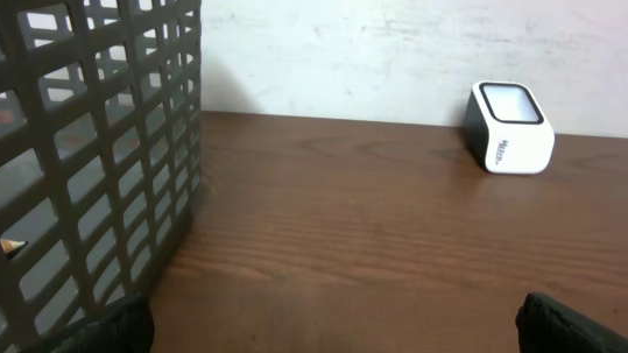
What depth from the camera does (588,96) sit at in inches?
22.74

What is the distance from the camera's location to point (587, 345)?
0.216ft

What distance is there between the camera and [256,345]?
26.8cm

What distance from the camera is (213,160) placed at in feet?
1.60

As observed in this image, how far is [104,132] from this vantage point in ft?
0.64

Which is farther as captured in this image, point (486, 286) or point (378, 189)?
point (378, 189)

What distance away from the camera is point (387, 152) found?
0.52m

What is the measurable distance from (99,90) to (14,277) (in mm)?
90

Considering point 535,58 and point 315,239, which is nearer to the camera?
point 315,239

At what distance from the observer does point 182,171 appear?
13.27 inches

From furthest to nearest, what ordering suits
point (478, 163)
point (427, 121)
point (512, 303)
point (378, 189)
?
1. point (427, 121)
2. point (478, 163)
3. point (378, 189)
4. point (512, 303)

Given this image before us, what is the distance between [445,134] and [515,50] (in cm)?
15.8

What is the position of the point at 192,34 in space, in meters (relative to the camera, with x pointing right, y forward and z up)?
(-0.093, 0.297, 0.110)

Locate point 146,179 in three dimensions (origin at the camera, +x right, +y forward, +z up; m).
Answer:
(-0.111, 0.256, -0.002)

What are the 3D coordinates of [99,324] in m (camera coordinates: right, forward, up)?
(-0.044, 0.080, -0.031)

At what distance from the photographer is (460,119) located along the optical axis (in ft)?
2.00

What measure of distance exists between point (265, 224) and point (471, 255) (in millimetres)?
202

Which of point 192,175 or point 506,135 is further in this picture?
point 506,135

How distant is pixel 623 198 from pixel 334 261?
1.229 ft

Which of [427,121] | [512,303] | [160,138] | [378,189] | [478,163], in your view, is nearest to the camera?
[160,138]

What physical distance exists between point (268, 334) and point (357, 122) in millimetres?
399

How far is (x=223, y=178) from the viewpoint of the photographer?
450mm

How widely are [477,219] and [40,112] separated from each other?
0.38 m
